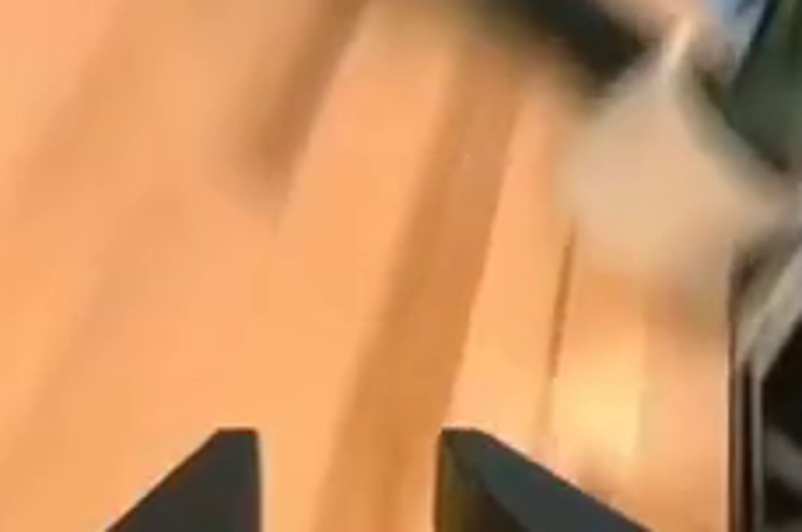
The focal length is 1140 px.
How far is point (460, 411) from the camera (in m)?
0.418
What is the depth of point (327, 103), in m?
0.471
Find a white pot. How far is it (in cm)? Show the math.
Position in the image: (677, 197)
Edge pixels: (599, 101), (737, 264)
Size in the image = √((737 - 599)² + (264 - 101)²) = 214 px
True size ≈ 9.5 cm
Depth = focal length × true size / size in the image = 1140 × 9.5 / 214 = 50.6 cm
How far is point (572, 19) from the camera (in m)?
0.595
